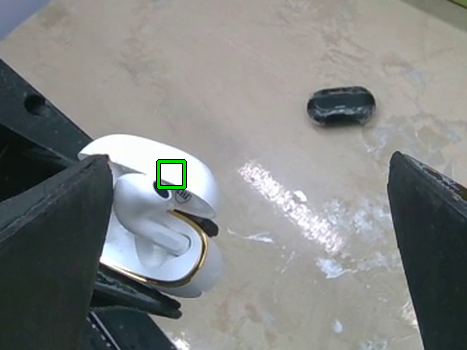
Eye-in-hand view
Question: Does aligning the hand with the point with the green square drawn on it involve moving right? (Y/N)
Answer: N

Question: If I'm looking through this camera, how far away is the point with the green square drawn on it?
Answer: 0.149 meters

